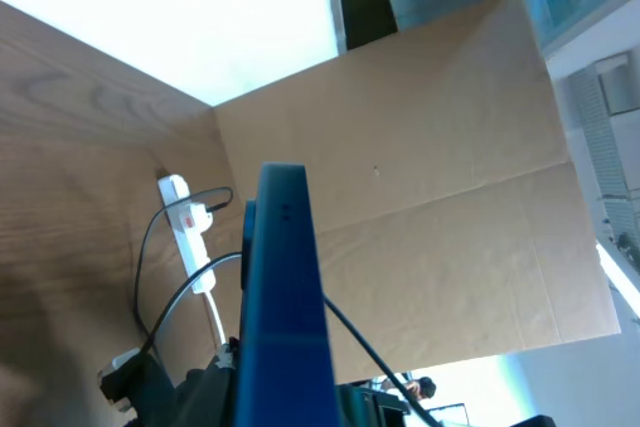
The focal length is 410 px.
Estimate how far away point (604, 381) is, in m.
3.22
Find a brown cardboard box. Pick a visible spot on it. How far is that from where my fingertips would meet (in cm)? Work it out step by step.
Where the fingertips would meet: pixel (262, 372), depth ≈ 9.5 cm
Brown cardboard box: pixel (416, 121), depth ≈ 97.0 cm
Forward = object depth - fingertip depth = 97.0 - 9.5 = 87.5 cm
Right of the fingertips ≈ 35.6 cm
Down from the fingertips ≈ -28.5 cm
Total distance = sqrt(forward^2 + right^2 + down^2) = sqrt(87.5^2 + 35.6^2 + (-28.5)^2) = 98.7 cm
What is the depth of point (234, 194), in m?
1.08
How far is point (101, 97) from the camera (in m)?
0.60
